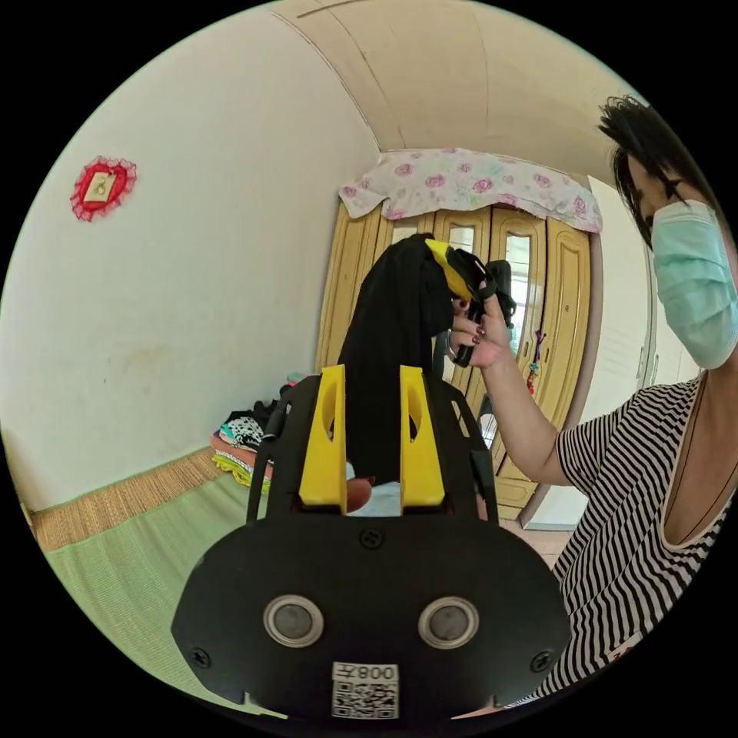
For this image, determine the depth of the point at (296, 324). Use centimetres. Roughly 174.3 cm.
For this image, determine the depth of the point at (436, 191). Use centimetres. Roughly 144.2 cm.
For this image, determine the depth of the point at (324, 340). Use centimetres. Roughly 210.9 cm.
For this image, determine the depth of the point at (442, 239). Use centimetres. Roughly 166.3 cm.
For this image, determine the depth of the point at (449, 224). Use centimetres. Roughly 159.7 cm.
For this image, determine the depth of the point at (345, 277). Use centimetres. Roughly 199.3 cm.
